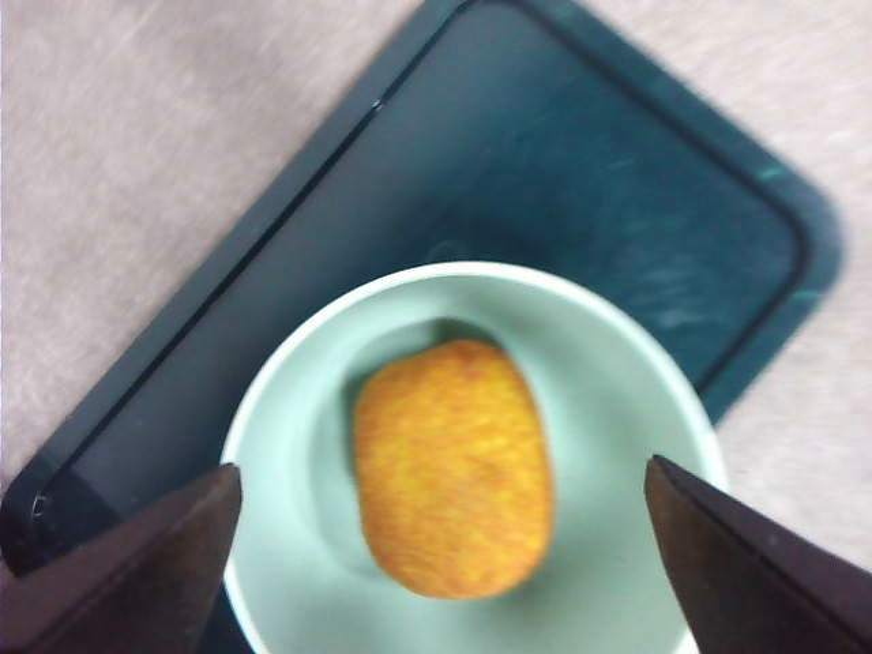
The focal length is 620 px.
> Does the golden oval fruit at (453, 470) lie closer than 20 mm to the tips of the claw?
nope
> Distance, please: fingertips to the bowl at (613, 409). Reply in plain English.
About 68 mm.
